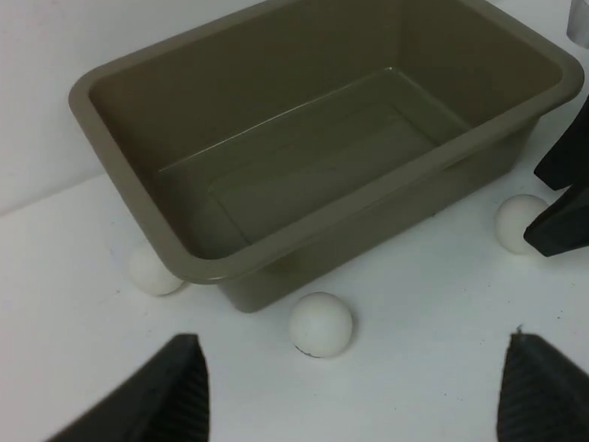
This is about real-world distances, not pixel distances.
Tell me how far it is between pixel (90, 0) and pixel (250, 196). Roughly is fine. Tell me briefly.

Estimated: 178mm.

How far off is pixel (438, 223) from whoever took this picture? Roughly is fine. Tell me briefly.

Maybe 498mm.

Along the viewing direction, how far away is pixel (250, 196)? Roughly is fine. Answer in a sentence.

It's 529mm away.

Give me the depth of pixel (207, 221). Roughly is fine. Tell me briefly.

Roughly 517mm.

